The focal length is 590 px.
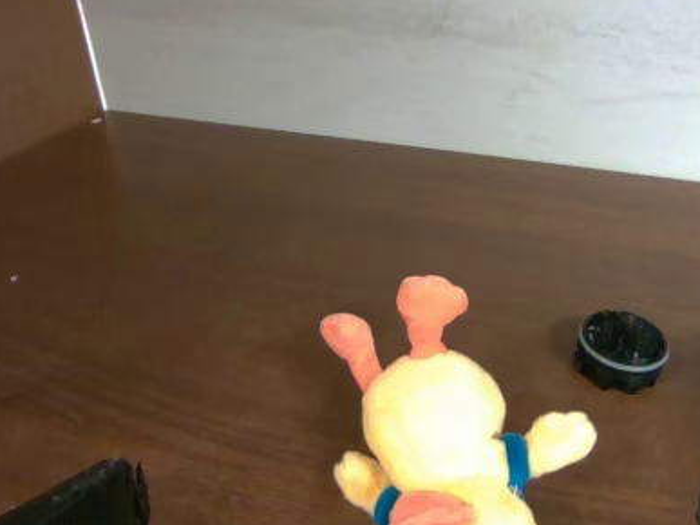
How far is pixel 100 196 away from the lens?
56.3cm

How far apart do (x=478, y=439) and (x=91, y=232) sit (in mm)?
386

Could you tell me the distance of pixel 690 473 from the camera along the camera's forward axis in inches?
10.88

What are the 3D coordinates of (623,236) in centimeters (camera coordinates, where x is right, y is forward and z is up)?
(23.0, 47.0, 2.2)

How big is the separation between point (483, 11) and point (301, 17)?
18.7 cm

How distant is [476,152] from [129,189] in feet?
1.125

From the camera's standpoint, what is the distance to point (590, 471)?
0.283 meters

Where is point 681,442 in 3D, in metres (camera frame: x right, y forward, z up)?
(0.178, 0.293, -0.097)

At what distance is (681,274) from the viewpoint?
42.1 centimetres

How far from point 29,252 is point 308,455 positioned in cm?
30.6

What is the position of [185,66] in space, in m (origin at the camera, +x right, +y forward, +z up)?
(-0.180, 0.690, 0.219)

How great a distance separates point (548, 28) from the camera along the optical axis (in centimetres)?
53.3

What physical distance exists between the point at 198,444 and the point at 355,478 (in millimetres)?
100

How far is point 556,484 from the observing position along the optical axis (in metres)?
0.278

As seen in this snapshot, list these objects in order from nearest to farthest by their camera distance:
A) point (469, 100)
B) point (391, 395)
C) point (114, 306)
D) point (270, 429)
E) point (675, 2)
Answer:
1. point (391, 395)
2. point (270, 429)
3. point (114, 306)
4. point (675, 2)
5. point (469, 100)

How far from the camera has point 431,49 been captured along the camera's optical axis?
1.910 ft

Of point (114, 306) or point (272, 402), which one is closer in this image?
point (272, 402)

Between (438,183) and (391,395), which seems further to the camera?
(438,183)

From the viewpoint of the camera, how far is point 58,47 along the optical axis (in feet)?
2.250

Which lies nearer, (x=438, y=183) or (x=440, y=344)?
(x=440, y=344)

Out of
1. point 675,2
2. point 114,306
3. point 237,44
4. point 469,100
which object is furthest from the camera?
point 237,44

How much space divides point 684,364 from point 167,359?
0.320 meters

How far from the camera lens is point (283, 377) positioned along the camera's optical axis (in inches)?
13.92
